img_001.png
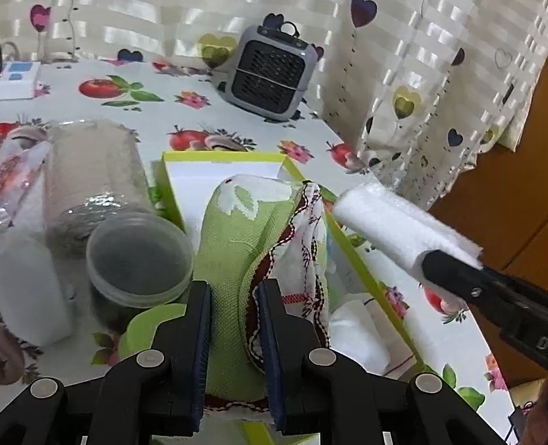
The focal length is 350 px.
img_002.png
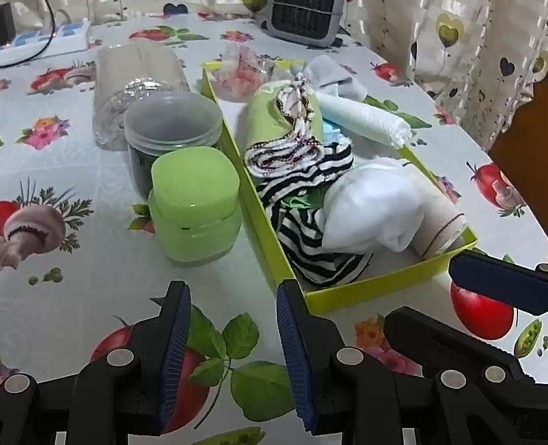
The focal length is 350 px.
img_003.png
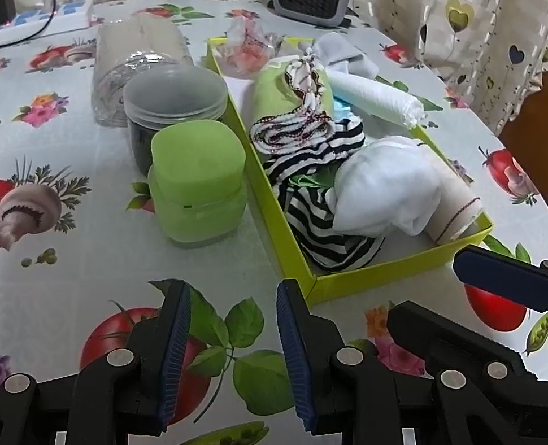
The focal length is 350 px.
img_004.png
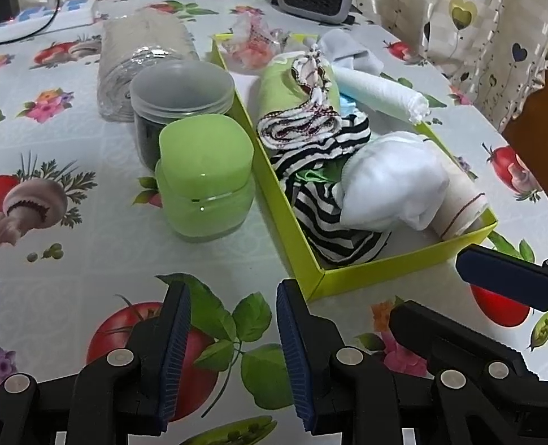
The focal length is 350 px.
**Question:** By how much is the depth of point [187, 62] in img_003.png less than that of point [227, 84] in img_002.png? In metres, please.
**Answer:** 0.078

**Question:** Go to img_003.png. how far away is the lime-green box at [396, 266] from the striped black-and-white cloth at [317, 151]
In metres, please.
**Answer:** 0.089

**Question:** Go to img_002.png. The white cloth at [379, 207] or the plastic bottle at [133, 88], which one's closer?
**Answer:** white cloth

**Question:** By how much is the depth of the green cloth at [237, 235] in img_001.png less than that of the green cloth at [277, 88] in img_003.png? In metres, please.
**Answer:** 0.088

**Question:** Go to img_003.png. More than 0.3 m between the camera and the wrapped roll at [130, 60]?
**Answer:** no

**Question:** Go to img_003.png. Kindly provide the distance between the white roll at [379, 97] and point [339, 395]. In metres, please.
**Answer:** 0.240

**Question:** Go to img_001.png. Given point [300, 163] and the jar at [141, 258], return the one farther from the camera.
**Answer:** point [300, 163]

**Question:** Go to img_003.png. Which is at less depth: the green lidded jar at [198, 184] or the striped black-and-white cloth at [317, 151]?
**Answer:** green lidded jar

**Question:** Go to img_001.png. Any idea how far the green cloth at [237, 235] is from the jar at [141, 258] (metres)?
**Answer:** 0.097

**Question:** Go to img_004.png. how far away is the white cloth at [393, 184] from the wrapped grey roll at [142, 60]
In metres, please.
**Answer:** 0.195

